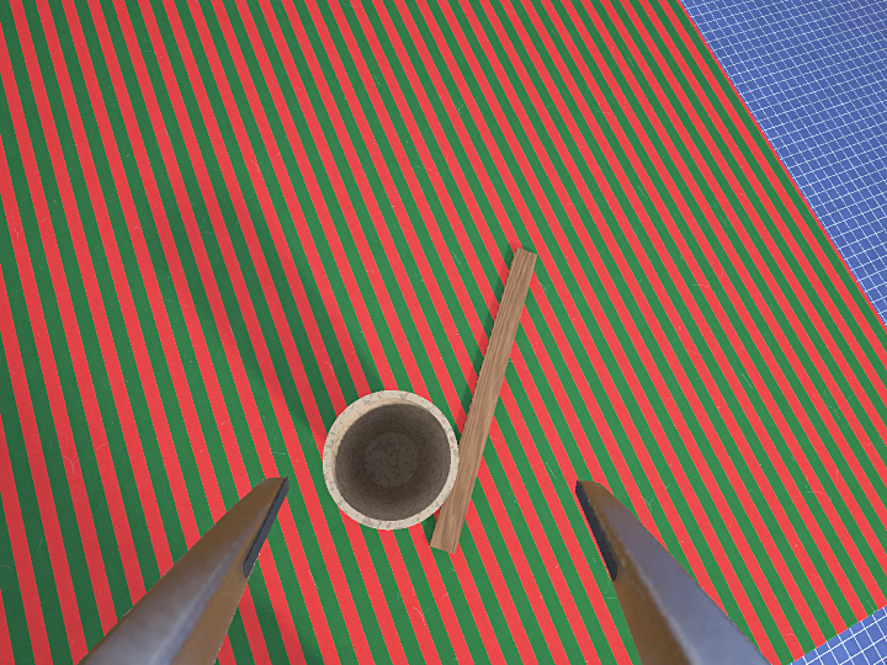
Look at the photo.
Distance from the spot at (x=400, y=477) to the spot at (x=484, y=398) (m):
0.076 meters
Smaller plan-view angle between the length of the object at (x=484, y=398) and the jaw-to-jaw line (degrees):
74°
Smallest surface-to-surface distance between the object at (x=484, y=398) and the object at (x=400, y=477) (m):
0.018 meters
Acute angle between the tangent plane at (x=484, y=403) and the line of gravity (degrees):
90°
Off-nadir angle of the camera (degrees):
16°
